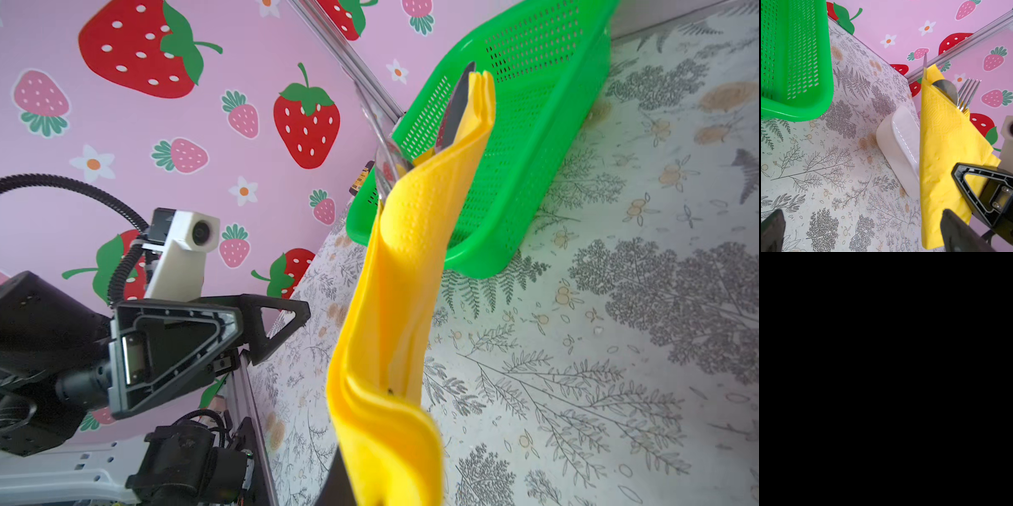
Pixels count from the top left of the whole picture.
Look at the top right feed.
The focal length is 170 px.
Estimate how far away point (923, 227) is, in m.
0.20
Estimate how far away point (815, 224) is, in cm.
26.0
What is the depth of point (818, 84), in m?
0.25
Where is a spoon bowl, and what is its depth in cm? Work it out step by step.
Position in the image: (946, 90)
Edge pixels: (938, 80), (958, 98)
Span in pixels = sqrt((958 - 938)^2 + (98 - 80)^2) = 27 px
True span: about 2.9 cm
Depth = focal length * true span / span in pixels = 170 * 2.9 / 27 = 18.3 cm
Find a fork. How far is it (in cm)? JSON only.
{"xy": [967, 90], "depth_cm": 19.5}
